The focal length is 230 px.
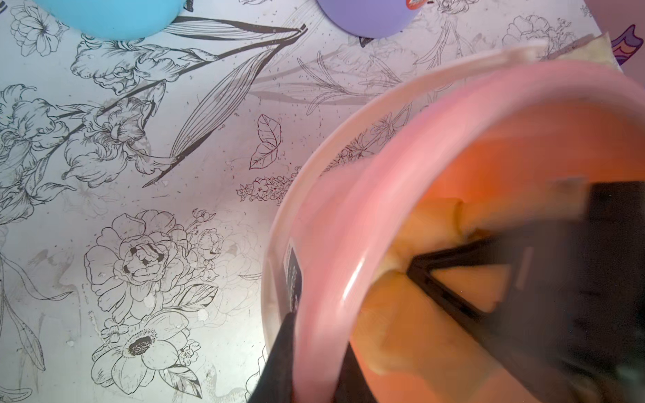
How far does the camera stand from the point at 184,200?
25.7 cm

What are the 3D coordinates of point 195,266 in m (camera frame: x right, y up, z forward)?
(-0.141, -0.067, 0.254)

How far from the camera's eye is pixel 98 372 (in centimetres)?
22.9

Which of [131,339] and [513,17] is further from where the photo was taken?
[513,17]

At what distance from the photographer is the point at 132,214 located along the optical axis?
24.7 centimetres

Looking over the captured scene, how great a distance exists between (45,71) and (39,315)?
9.74 inches

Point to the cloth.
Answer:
[405,316]

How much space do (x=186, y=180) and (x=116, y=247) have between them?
0.10 metres

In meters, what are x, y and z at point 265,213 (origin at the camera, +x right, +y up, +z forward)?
(-0.069, -0.013, 0.272)

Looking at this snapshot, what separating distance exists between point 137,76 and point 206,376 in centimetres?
32.6

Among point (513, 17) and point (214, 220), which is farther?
point (513, 17)

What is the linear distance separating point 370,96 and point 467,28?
194 mm

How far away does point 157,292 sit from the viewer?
24.5 centimetres

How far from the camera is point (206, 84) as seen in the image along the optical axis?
27.2cm

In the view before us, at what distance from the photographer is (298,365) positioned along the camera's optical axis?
0.07 meters

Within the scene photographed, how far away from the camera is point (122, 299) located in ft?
0.78

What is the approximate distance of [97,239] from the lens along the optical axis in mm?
239

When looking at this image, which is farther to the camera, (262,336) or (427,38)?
(427,38)
